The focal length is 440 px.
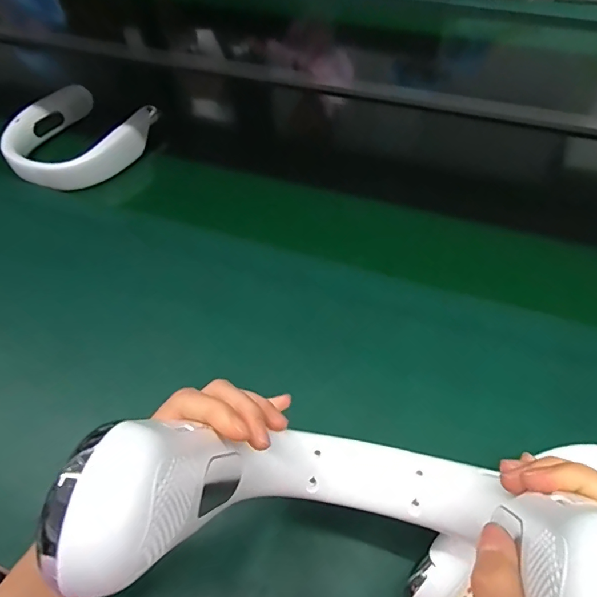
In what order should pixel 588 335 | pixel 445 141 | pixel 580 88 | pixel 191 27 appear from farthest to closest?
pixel 445 141, pixel 191 27, pixel 580 88, pixel 588 335

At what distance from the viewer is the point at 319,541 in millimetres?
354

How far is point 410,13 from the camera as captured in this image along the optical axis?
1.12 meters

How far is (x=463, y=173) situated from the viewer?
66.77 inches

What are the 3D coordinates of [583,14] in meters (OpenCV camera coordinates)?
(0.707, -0.704, 1.055)

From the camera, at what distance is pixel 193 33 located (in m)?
1.48

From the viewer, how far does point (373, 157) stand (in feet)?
5.89

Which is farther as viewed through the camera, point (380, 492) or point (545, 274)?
point (545, 274)

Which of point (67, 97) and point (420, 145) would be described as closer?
point (67, 97)

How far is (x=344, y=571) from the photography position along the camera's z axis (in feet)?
1.12

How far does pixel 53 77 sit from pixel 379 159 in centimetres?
115.7

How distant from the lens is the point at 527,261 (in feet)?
1.75

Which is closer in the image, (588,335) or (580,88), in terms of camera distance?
(588,335)

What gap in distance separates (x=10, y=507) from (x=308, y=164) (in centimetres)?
172.7

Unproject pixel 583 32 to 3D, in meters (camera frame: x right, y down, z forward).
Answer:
(0.762, -0.711, 1.140)

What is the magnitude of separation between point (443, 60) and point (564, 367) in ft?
3.71

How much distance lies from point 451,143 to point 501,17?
535 mm

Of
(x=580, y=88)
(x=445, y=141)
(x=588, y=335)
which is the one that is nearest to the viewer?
(x=588, y=335)

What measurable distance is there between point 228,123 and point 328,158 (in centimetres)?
44.4

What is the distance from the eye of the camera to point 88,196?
26.12 inches

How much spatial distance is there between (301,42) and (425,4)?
16.36 inches

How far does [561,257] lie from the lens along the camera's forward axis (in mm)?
549

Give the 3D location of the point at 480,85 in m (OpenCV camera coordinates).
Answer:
(0.563, -0.659, 1.335)
